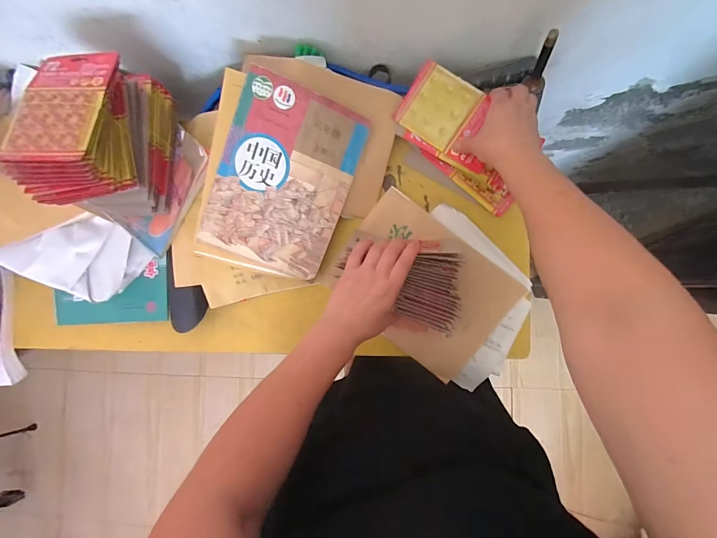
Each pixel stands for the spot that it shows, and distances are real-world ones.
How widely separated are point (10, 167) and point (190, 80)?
0.302 metres

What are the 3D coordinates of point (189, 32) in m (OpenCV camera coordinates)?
(-0.226, -0.317, 0.454)

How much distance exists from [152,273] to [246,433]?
407 millimetres

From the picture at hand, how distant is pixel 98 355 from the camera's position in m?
1.402

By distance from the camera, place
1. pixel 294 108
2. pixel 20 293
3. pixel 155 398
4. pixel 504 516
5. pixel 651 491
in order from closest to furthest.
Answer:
pixel 651 491, pixel 504 516, pixel 294 108, pixel 20 293, pixel 155 398

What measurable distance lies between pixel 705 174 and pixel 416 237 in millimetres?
1092

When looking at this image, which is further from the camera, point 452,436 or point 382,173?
point 382,173

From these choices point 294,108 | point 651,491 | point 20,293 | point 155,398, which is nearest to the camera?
point 651,491

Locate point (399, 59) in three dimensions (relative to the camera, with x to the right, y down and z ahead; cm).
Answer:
(6.0, -31.1, 50.3)

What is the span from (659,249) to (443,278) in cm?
128.4

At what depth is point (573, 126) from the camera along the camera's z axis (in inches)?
30.01

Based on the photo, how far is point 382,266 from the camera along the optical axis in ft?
1.386

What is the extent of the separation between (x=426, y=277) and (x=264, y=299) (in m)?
0.280

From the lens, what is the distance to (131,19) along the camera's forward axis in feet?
1.472

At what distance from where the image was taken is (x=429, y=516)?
0.417m

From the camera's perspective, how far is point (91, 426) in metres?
1.436

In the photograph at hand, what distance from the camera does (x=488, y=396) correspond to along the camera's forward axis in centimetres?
47.3

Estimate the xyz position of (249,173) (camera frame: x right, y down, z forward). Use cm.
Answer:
(-15.6, -13.7, 48.6)

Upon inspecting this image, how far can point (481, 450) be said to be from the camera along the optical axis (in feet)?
1.443

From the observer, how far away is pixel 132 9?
0.429m

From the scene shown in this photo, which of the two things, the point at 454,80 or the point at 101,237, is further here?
the point at 101,237

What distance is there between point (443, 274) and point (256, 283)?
30.1cm

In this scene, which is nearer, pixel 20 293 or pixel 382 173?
pixel 382 173
